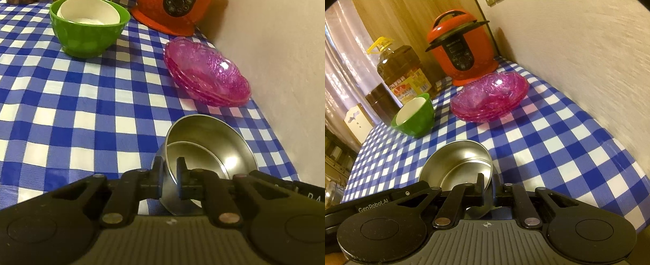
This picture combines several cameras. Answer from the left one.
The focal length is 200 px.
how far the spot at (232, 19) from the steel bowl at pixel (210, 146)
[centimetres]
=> 44.6 centimeters or so.
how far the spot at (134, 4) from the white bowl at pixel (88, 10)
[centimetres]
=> 28.8 centimeters or so.
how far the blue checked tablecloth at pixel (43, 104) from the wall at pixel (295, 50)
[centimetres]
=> 46.3 centimeters or so.
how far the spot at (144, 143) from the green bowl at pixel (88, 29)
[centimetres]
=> 18.2 centimeters or so.
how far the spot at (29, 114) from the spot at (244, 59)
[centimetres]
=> 48.3 centimeters or so.
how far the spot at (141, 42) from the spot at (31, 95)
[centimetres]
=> 27.2 centimeters or so.
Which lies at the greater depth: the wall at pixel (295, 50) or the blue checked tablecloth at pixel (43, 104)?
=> The wall lies farther out.
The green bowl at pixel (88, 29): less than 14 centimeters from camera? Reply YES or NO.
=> NO.
